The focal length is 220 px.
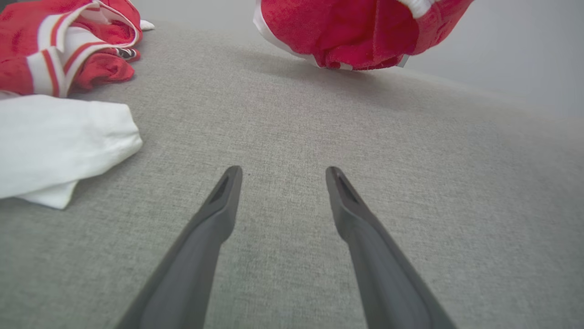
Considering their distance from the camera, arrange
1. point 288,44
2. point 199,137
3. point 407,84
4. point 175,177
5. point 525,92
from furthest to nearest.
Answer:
1. point 525,92
2. point 407,84
3. point 288,44
4. point 199,137
5. point 175,177

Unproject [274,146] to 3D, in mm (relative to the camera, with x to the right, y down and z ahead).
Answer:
(-13, -8, 171)

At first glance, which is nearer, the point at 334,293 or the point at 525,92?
the point at 334,293

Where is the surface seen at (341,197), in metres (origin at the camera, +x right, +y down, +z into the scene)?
(0.019, 0.015, 0.086)

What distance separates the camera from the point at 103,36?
8.63 inches

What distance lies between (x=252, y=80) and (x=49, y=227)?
0.628 ft

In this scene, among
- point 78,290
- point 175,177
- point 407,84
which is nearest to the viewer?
point 78,290

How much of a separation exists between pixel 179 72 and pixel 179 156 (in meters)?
0.119

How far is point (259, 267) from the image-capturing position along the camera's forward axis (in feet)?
0.380

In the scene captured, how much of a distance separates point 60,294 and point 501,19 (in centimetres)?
89.4

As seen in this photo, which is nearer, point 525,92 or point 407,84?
point 407,84

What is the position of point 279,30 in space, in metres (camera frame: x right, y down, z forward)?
(-0.011, -0.120, 0.209)

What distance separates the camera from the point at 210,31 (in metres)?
0.324

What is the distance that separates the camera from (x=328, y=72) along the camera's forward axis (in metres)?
0.272

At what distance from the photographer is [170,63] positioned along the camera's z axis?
0.772 feet

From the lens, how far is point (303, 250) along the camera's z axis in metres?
0.124

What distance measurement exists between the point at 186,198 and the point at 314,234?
0.258 feet

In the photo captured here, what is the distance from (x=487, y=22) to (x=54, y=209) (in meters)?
0.867

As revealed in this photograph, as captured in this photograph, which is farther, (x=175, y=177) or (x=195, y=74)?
(x=195, y=74)

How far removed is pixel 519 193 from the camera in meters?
0.180

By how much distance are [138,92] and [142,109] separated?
0.026 metres

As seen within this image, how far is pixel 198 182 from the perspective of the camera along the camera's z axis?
0.141 meters

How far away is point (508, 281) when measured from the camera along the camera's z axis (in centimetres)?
13.0
